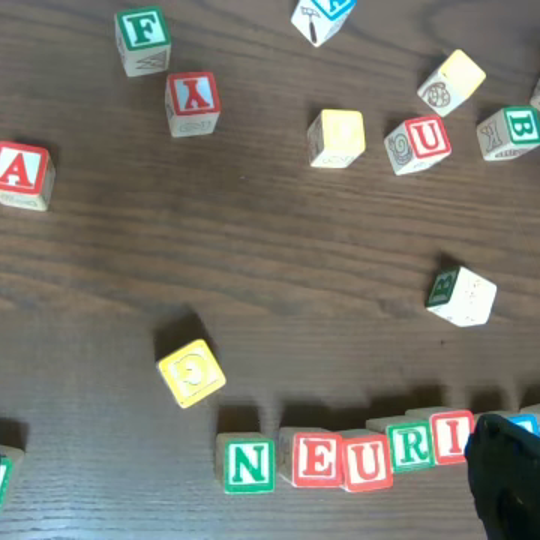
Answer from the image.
With a dark bar growing down from the image's top, would the yellow-sided cube seen at [189, 369] stay uncovered longer than the yellow-faced cube seen at [456, 80]?
yes
Measuring each object's horizontal distance from the right edge of the image, which is farther, the yellow-faced cube seen at [456, 80] or the yellow-sided cube seen at [189, 369]?
the yellow-sided cube
Looking from the bottom of the picture upward, is the yellow-sided cube seen at [189, 369] seen later than the yellow-faced cube seen at [456, 80]?
no
If the robot clears objects from right to left in the image, which does it pick first, the yellow-sided cube seen at [189, 369] or the yellow-faced cube seen at [456, 80]?
the yellow-faced cube
